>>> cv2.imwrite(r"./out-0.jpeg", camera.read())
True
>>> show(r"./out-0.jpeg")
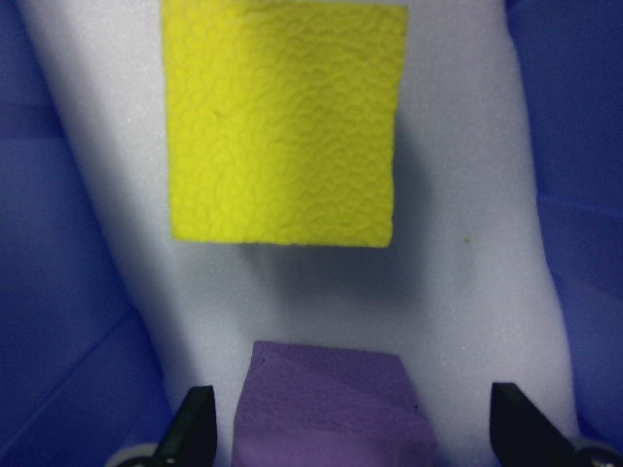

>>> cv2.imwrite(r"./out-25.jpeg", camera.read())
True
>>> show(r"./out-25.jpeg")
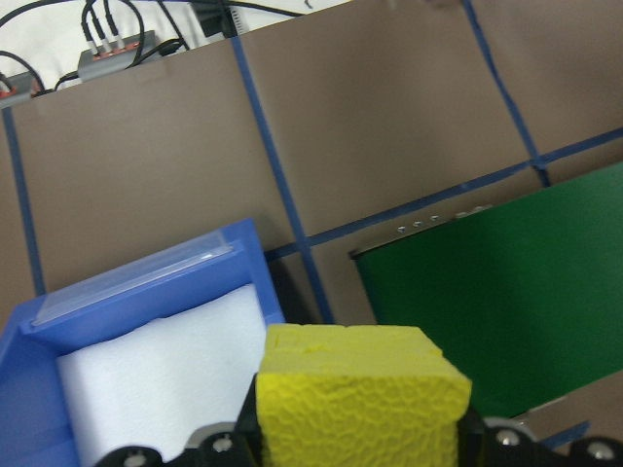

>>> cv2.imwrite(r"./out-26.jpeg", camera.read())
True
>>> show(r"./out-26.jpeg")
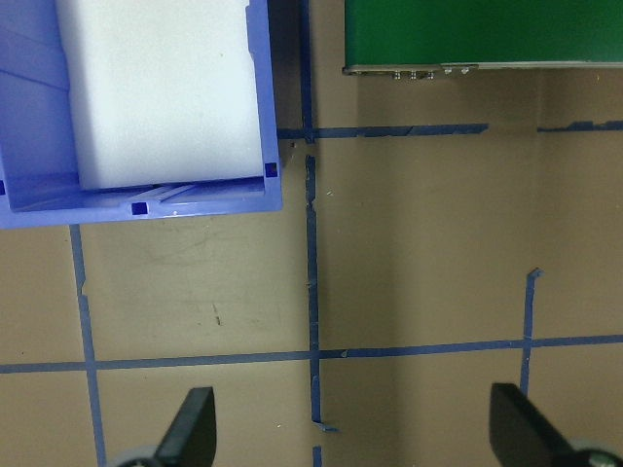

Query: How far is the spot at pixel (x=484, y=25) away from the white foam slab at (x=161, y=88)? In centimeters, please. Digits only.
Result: 28.7
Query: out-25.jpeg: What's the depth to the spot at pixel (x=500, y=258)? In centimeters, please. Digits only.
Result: 34.6
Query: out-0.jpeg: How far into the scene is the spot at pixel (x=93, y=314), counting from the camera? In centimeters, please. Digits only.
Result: 16.6
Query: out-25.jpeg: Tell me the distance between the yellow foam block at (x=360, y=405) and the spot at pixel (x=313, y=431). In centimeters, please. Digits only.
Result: 1.3
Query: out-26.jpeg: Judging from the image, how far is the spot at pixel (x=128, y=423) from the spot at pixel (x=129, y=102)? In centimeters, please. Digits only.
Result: 35.0
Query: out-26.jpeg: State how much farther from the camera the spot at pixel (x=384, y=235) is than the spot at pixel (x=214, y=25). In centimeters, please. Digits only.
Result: 6.7
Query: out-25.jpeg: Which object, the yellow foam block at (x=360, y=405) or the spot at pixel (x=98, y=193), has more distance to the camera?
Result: spot at pixel (x=98, y=193)
